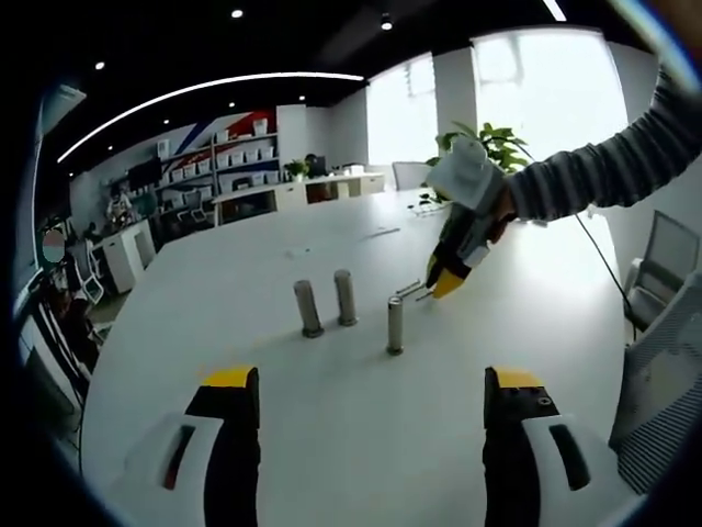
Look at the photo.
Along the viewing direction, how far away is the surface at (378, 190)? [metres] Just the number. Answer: 3.42
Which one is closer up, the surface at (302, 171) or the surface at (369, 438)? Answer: surface at (369, 438)
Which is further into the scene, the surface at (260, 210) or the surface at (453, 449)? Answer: surface at (260, 210)
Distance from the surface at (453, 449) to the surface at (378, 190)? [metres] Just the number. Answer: 3.56
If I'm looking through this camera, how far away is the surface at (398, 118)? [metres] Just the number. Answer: 3.31
